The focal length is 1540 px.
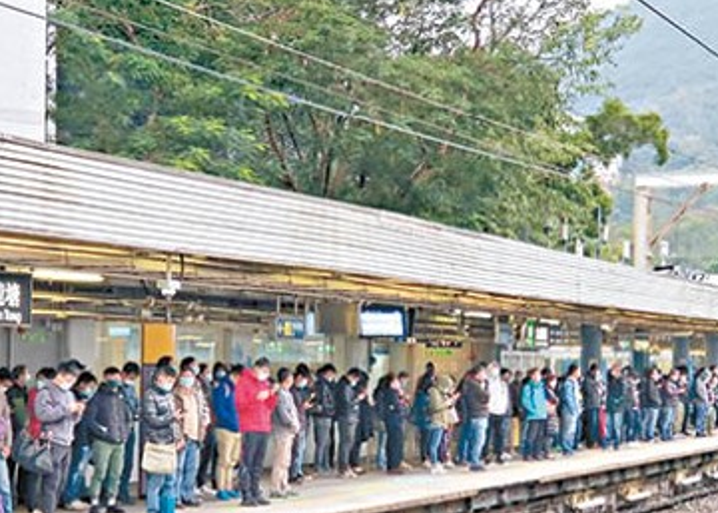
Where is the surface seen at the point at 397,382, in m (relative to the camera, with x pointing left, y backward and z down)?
(-0.48, -18.82, 1.54)

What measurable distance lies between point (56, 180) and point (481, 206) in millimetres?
18644

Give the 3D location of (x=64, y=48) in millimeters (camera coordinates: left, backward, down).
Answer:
(4756, -25069, -3349)

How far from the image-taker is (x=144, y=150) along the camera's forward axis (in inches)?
964

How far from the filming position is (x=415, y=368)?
21.7m

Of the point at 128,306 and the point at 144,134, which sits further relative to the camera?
the point at 144,134

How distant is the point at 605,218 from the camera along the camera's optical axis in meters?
44.4

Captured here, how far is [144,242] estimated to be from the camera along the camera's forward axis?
11.4 meters

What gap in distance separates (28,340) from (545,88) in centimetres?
1688

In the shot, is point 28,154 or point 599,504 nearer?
point 28,154

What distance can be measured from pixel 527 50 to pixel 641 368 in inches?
290

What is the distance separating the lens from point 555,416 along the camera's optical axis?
74.2ft

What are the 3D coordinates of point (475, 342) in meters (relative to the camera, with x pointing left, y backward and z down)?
(-1.77, -23.27, 1.30)

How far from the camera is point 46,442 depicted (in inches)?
482

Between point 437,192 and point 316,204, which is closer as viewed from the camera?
point 316,204

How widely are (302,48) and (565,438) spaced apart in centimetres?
854

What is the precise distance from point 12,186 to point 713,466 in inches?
752

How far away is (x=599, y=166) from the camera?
130 ft

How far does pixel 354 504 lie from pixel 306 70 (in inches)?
539

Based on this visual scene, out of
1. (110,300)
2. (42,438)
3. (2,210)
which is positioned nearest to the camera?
(2,210)

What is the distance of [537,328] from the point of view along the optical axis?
23.8 meters

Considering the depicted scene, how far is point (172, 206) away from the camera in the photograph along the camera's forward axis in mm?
11887

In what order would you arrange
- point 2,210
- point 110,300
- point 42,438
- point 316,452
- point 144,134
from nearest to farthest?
point 2,210, point 42,438, point 110,300, point 316,452, point 144,134
